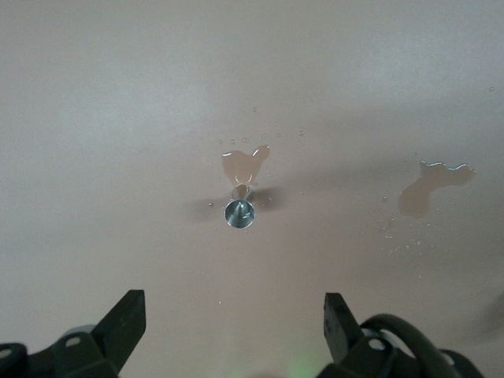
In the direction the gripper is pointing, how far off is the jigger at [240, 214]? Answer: Roughly 32.0 centimetres ahead of the tips.
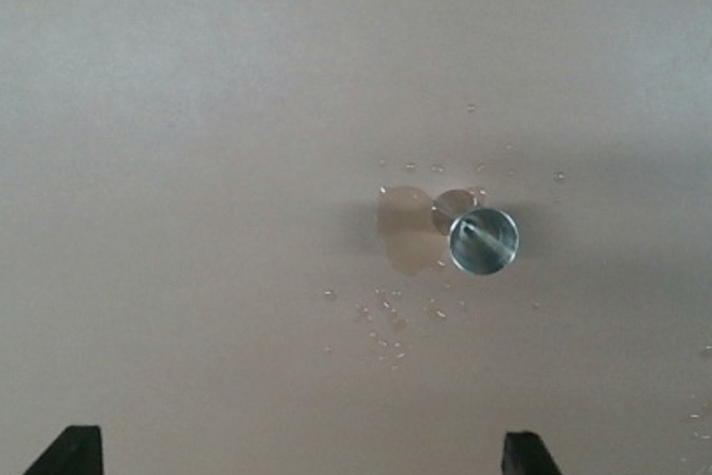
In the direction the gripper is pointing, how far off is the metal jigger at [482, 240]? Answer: Roughly 30.9 centimetres ahead of the tips.
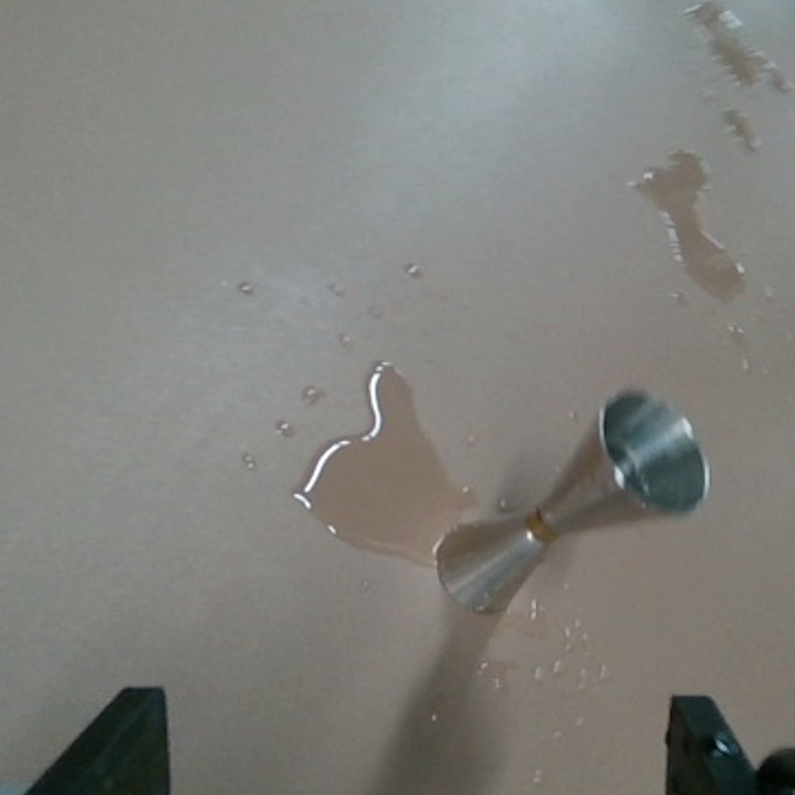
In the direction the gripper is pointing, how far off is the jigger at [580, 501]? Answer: Roughly 15.1 centimetres ahead of the tips.
